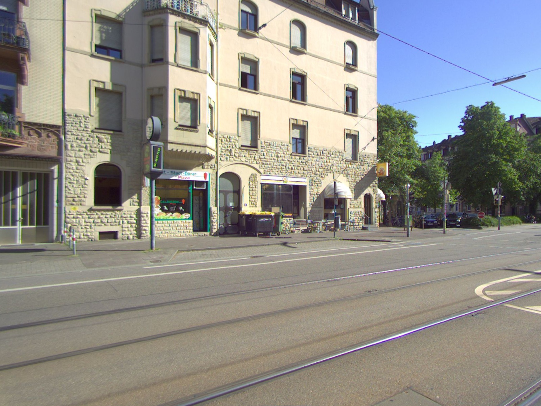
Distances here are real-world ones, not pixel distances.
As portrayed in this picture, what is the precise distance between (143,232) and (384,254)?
11903mm

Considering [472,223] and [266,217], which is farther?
[472,223]

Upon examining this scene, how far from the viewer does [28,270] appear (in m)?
9.52

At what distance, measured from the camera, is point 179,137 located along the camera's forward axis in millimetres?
17292

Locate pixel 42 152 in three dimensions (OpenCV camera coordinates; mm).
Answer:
(-10005, -2138, 15249)

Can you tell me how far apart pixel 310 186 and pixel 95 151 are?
13.1 metres

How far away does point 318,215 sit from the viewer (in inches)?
919

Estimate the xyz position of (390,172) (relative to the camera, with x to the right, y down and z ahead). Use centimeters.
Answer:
(1147, -284, 3113)

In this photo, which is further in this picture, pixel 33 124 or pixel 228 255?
pixel 33 124

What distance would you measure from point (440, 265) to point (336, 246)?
270 inches

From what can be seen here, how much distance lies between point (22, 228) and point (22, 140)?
3.62 metres

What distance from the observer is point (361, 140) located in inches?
1019

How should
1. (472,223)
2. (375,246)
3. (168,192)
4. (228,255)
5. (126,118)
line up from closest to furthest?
(228,255) → (375,246) → (126,118) → (168,192) → (472,223)

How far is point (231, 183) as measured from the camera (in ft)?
66.5

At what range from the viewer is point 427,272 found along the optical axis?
300 inches

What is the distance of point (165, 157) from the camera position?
691 inches

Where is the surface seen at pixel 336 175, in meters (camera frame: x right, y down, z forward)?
(4.91, -1.94, 24.39)

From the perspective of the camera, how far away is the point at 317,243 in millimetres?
16197

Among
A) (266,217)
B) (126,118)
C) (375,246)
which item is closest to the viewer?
(375,246)

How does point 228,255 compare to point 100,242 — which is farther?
point 100,242

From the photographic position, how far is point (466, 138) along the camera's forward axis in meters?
36.4

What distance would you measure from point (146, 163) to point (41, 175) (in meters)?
5.80

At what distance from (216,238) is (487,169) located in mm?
32215
